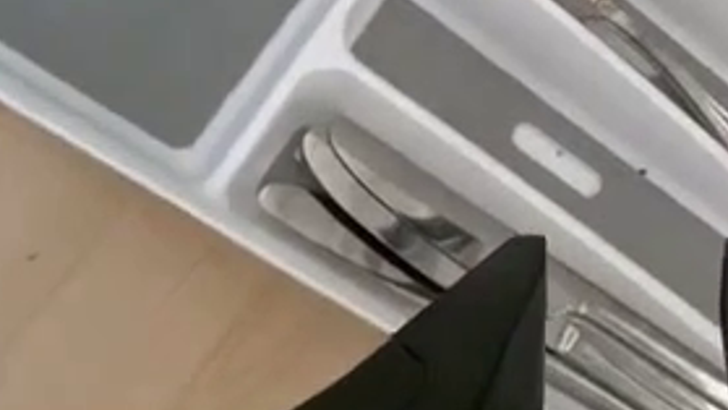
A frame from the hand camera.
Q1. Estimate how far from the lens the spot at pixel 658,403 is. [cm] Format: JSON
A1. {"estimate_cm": 31.6}

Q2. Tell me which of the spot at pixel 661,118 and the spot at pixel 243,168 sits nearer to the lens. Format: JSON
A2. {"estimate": "spot at pixel 243,168"}

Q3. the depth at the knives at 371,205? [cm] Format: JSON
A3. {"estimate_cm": 29.2}

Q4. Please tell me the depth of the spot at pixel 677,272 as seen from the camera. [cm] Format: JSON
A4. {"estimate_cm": 33.2}

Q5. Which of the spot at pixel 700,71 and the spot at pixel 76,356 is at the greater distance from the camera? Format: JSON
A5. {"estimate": "spot at pixel 700,71"}

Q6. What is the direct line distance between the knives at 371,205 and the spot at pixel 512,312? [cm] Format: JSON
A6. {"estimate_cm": 21.2}

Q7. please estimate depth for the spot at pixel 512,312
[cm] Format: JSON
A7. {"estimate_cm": 8.1}

